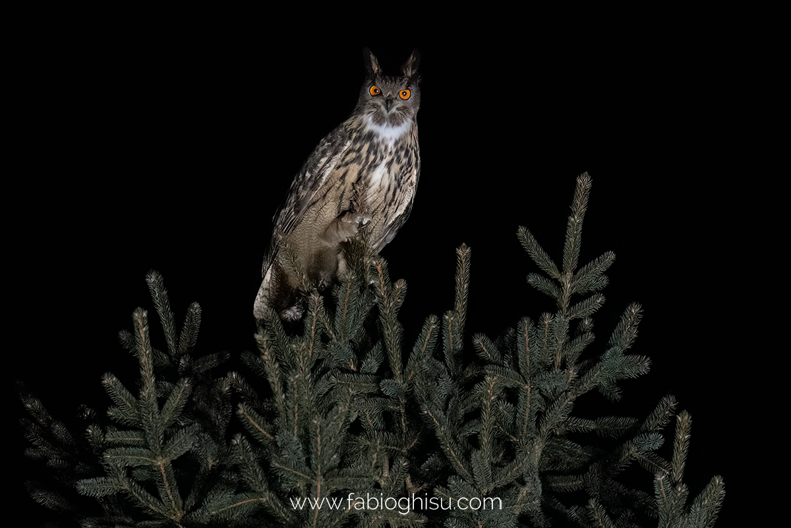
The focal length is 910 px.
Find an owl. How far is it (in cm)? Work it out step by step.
Position in the image: (345, 191)
Endpoints: (258, 319), (419, 58)
Span in the image = √((419 - 258)² + (319 - 58)²) = 307 px
True span ≈ 65.0 cm
Distance = focal length · true span / span in the image = 910 · 65.0 / 307 = 192.7 cm
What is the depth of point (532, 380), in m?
1.448
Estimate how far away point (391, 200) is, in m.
1.933
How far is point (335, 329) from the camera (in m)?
1.484
